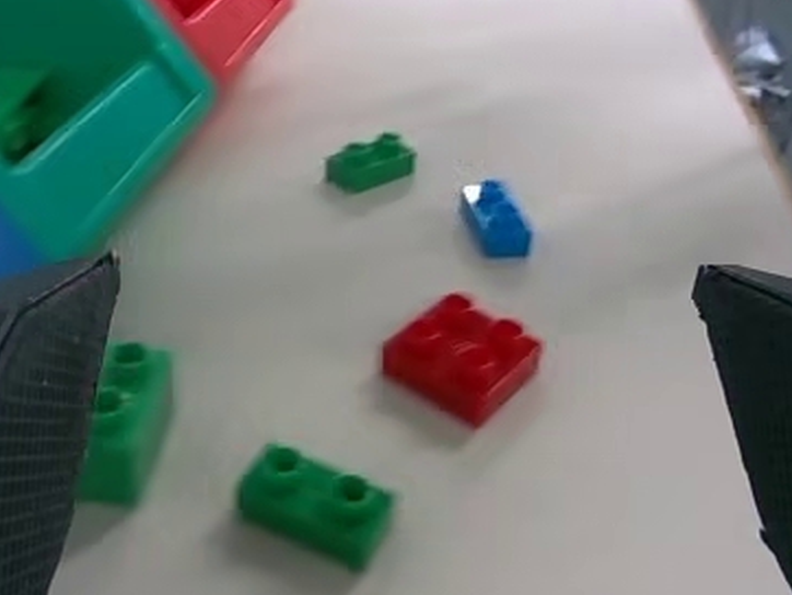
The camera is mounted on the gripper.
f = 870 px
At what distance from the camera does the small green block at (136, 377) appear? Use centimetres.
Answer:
19.7
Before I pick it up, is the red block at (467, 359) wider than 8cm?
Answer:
no
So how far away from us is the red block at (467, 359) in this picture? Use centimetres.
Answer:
22.8
